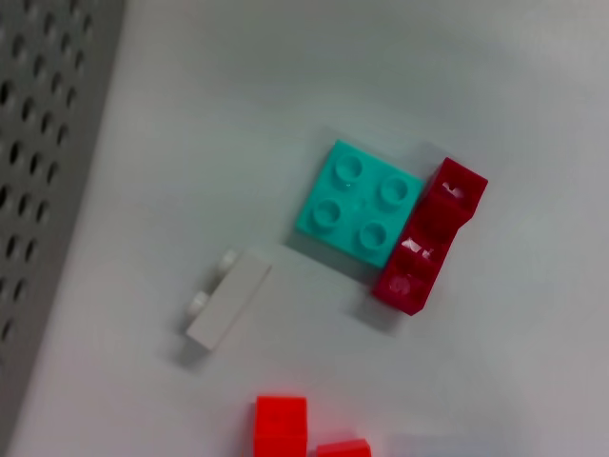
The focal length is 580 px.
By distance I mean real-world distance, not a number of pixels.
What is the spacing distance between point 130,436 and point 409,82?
0.146m

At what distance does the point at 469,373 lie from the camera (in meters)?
0.187

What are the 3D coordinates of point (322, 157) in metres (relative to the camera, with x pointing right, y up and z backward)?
(0.008, 0.025, -0.193)

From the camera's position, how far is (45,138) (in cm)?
14.1

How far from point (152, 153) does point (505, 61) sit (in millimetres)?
123

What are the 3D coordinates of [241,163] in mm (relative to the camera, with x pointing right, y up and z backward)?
(-19, 23, -192)

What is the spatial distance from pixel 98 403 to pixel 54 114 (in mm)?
90

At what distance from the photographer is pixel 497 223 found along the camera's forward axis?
19.3 cm

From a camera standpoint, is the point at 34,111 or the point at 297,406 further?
the point at 297,406

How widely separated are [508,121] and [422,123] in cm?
2.9

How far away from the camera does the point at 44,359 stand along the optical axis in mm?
182

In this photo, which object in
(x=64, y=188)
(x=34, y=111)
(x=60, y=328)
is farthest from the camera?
(x=60, y=328)

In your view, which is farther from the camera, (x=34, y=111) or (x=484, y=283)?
(x=484, y=283)

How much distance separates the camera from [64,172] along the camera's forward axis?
15.6cm

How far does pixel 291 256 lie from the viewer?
0.620ft

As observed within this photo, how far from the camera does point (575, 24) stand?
0.201 m

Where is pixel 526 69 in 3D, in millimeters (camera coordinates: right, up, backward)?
(78, 56, -198)

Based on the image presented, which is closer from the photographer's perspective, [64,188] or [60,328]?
[64,188]

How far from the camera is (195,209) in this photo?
189mm

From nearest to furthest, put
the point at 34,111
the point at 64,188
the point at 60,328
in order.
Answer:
the point at 34,111, the point at 64,188, the point at 60,328

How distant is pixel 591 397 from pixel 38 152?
0.179m

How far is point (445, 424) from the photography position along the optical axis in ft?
0.608
